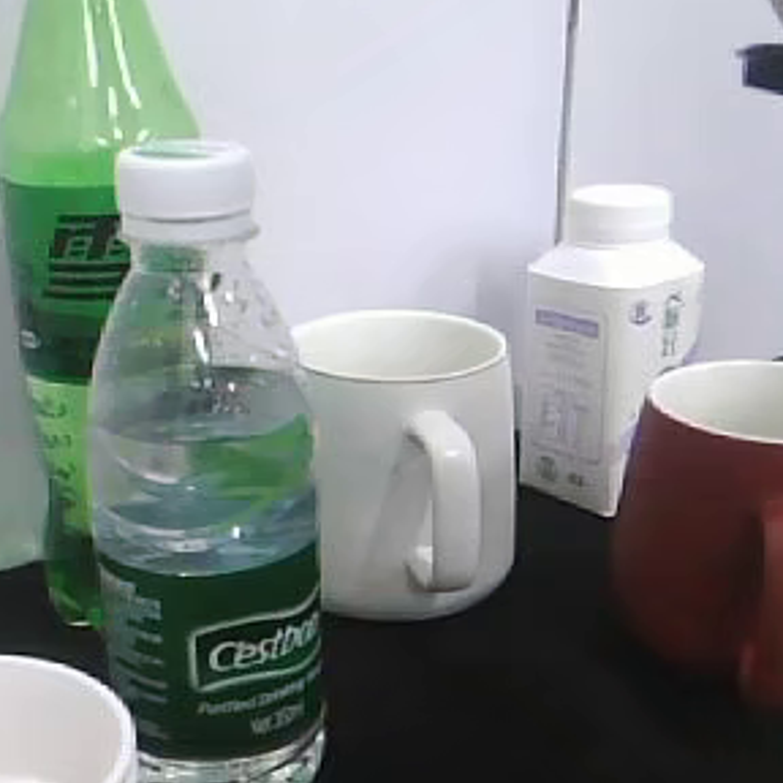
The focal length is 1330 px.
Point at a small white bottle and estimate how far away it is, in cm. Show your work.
Position in the image: (613, 346)
Opposite edges: (595, 511), (622, 186)
Apparent size = sqrt((622 - 595)**2 + (511 - 186)**2) = 326 px
Physical size ~ 13.2 cm
Distance from the camera = focal length * physical size / apparent size = 1330 * 13.2 / 326 = 53.9 cm
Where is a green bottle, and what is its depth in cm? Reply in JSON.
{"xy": [88, 251], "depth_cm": 39.0}
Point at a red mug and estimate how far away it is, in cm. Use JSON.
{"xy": [759, 509], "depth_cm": 39.4}
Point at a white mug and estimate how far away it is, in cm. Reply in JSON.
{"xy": [403, 452], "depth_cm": 43.7}
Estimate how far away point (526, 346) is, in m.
0.567
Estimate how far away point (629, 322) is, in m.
0.532
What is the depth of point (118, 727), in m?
0.256
